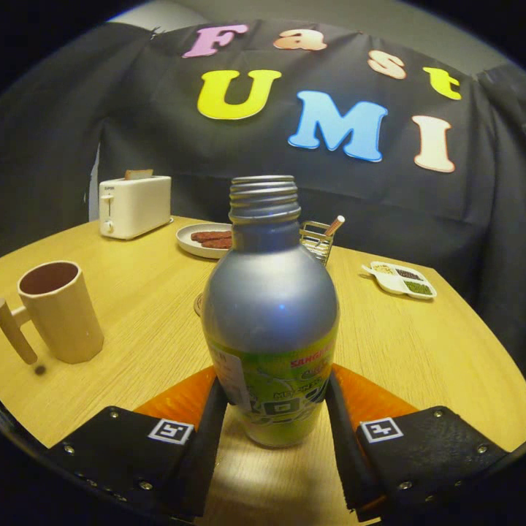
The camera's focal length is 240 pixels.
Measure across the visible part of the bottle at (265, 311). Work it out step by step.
Physical span ≈ 5.5 cm
Endpoints: (202, 311), (338, 311)
Span in the image = 338 - 202 = 136 px
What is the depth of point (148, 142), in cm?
74.8
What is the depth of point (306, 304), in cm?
8.6
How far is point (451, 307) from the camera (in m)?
0.407
